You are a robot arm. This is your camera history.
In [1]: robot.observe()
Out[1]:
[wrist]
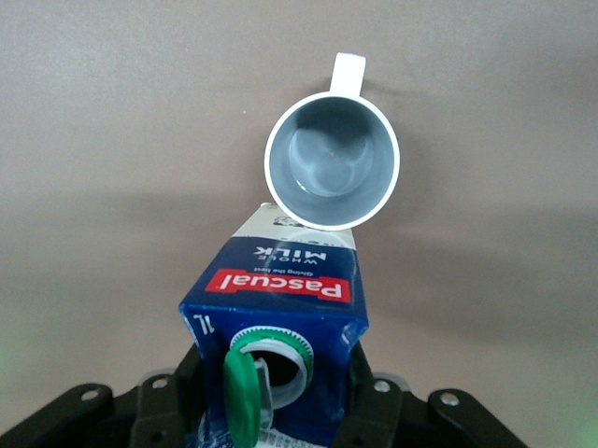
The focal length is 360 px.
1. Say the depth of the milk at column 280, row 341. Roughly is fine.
0.12 meters.
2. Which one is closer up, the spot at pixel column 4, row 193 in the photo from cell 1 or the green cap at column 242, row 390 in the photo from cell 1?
The green cap at column 242, row 390 in the photo from cell 1.
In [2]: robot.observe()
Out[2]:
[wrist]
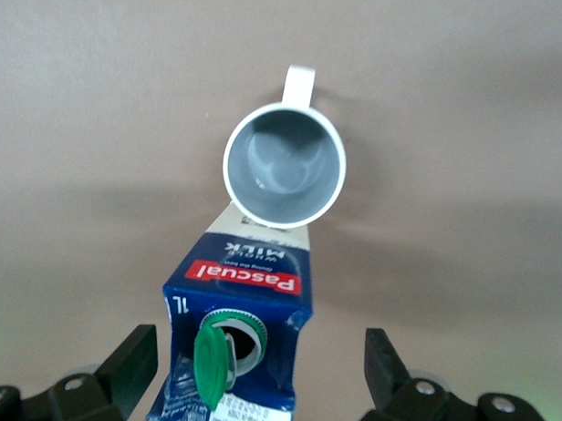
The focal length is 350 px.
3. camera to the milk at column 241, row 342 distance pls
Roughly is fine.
0.15 meters.
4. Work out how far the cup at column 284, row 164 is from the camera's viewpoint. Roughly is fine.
0.33 meters.
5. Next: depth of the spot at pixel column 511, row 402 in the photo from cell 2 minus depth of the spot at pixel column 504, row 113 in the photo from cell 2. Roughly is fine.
-0.22 meters.
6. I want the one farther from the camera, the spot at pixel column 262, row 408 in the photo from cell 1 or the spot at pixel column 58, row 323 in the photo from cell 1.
The spot at pixel column 58, row 323 in the photo from cell 1.
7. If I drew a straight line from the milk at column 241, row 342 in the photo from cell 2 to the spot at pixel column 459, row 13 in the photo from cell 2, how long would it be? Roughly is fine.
0.31 meters.
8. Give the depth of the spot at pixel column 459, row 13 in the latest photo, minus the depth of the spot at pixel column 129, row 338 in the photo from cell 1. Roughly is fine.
-0.08 meters.
